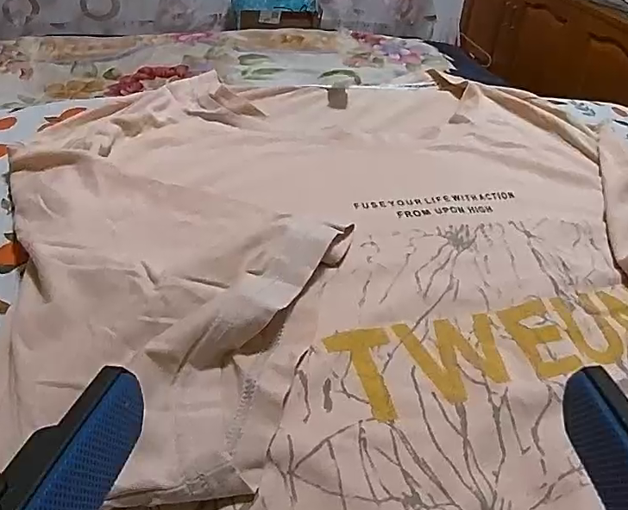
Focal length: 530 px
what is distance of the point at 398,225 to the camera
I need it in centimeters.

27.8 cm

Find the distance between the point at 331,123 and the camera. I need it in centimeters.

36.3 cm

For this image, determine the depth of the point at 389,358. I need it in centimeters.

20.9 cm

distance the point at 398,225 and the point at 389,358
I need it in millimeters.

91 mm

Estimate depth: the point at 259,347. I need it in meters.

0.205 m

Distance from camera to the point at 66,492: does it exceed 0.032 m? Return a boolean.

True

